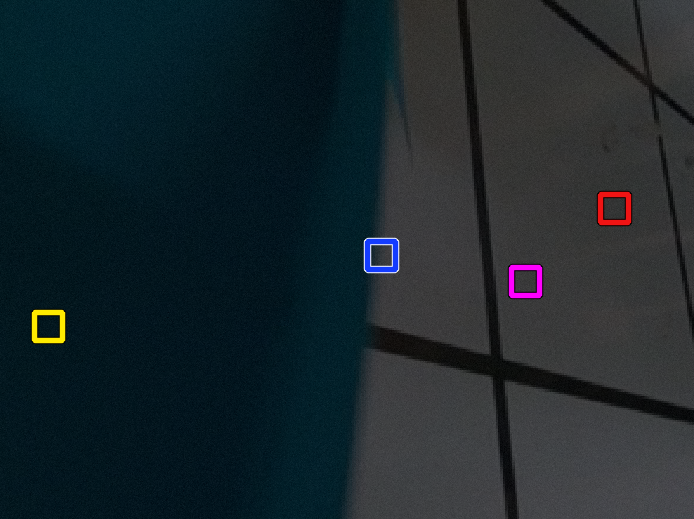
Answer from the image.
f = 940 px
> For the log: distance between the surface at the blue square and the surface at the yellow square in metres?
0.065 meters
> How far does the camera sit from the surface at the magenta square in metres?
0.188 meters
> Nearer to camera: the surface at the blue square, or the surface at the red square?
the surface at the blue square
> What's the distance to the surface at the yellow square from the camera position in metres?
0.101 meters
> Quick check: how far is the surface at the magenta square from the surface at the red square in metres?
0.057 meters
